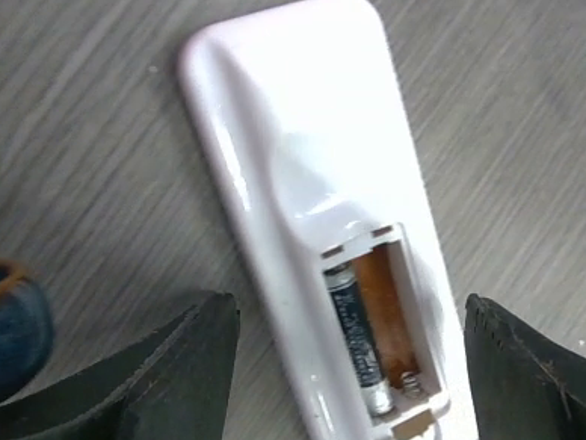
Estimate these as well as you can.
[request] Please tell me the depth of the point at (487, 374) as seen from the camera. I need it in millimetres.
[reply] Approx. 118 millimetres
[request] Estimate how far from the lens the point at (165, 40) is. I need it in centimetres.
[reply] Approx. 14.1 centimetres
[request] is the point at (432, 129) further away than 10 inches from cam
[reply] No
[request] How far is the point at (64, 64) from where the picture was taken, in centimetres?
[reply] Approx. 13.6 centimetres
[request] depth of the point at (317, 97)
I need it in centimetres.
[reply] Approx. 13.5 centimetres
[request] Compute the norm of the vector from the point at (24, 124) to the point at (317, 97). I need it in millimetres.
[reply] Approx. 64 millimetres
